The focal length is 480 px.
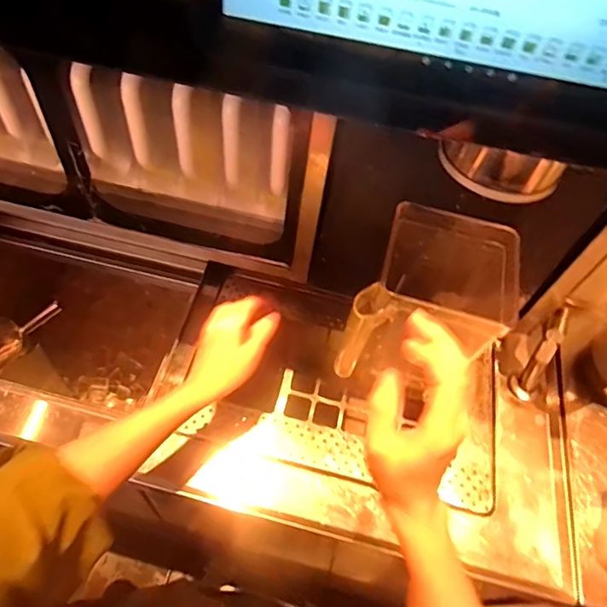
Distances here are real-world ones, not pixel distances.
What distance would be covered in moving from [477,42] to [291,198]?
359mm

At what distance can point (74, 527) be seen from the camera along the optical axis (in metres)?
0.372

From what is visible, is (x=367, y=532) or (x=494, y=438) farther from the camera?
(x=494, y=438)

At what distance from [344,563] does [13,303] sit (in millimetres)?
794

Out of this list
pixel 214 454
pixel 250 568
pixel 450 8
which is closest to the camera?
pixel 450 8

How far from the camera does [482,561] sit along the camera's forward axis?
0.583m

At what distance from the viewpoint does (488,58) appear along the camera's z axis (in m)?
0.275

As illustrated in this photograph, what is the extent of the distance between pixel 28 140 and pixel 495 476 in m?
0.795

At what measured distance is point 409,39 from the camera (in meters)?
0.276

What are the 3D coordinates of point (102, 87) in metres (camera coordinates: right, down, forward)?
(-0.247, -0.265, 0.582)

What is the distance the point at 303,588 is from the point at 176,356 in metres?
0.332

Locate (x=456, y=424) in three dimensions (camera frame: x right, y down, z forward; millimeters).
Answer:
(95, 76, 309)

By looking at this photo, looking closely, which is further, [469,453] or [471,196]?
[469,453]

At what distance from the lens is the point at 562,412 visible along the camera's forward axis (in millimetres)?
684

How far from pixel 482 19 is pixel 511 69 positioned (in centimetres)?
3.4

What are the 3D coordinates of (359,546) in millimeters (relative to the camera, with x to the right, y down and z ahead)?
(63, 278, 557)

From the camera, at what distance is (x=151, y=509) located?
0.541m

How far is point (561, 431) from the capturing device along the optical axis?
669 millimetres

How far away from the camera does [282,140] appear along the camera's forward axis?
547 millimetres

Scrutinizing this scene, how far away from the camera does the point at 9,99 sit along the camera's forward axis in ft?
2.014

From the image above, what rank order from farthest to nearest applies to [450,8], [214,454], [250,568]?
[214,454] > [250,568] > [450,8]

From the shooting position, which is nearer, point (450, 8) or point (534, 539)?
point (450, 8)

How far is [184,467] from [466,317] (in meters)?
0.382
